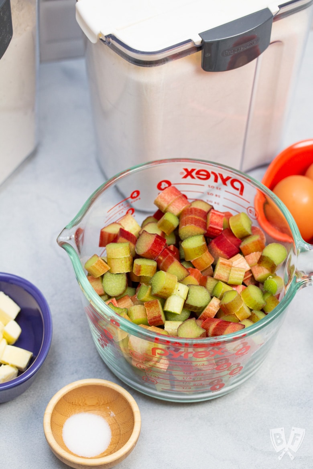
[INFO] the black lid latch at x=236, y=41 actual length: 6 cm
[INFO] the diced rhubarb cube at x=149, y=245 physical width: 2 cm
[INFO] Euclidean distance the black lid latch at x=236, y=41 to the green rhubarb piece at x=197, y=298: 19 cm
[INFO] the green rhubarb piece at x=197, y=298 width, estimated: 2 cm
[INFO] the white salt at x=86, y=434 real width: 3 cm
